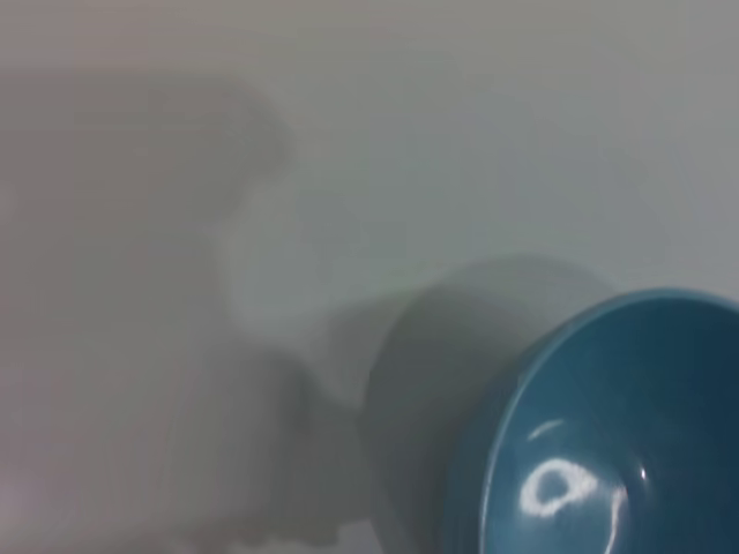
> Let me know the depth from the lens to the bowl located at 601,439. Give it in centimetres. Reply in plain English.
26.4 cm or so.
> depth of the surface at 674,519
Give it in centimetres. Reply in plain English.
About 26.0 cm from the camera.
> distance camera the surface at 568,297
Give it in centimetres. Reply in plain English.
It's about 28.4 cm away.
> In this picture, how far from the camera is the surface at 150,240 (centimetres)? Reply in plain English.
That's 24.3 cm.
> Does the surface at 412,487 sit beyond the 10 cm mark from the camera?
Yes
